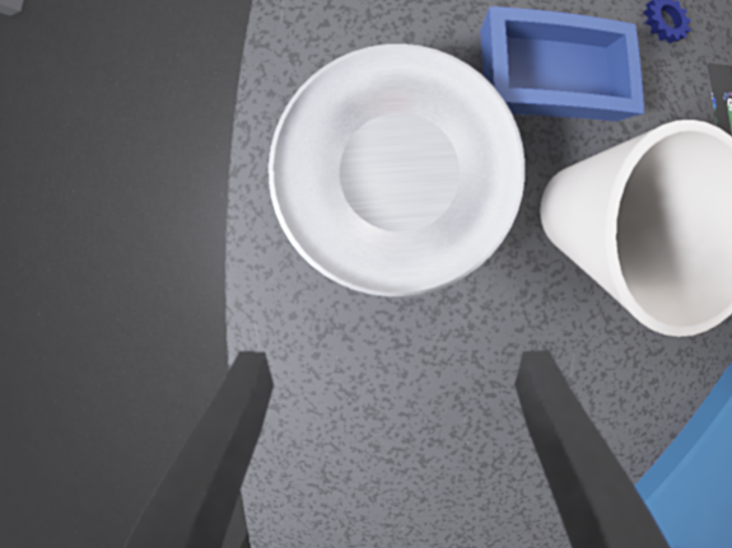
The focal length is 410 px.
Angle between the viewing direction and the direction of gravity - 14°
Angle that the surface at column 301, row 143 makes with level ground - 62°
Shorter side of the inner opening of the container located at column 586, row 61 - 3.4 cm
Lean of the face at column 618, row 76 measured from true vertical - 0°
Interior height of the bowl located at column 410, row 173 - 3.8 cm
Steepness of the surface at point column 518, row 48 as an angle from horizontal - 0°
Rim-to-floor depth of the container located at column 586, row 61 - 2.3 cm
